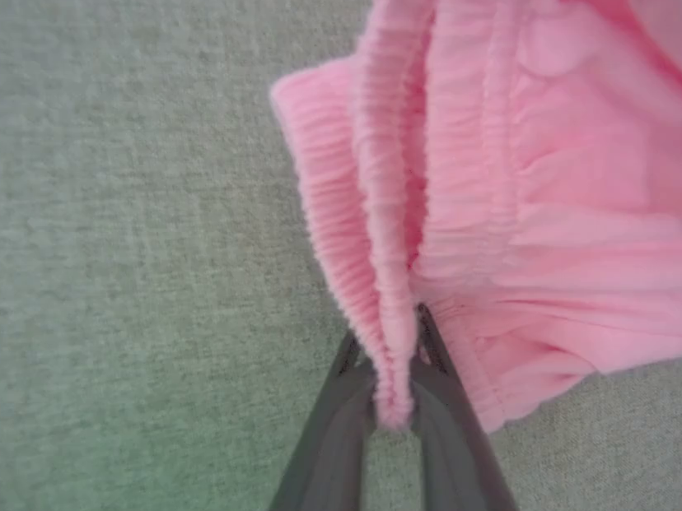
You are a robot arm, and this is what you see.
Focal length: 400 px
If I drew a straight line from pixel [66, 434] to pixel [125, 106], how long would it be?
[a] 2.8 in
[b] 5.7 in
[a] 2.8 in
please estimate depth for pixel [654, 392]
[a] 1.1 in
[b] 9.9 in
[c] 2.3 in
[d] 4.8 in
[d] 4.8 in
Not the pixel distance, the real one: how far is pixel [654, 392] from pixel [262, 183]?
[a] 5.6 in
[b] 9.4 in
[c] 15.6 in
[a] 5.6 in
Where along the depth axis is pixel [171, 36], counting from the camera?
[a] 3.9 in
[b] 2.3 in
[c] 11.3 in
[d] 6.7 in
[a] 3.9 in
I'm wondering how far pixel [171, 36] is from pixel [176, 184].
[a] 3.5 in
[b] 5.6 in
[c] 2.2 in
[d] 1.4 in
[d] 1.4 in
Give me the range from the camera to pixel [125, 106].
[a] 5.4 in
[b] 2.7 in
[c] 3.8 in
[c] 3.8 in
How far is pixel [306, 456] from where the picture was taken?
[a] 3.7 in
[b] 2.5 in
[b] 2.5 in
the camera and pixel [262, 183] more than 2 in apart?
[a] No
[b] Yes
[b] Yes
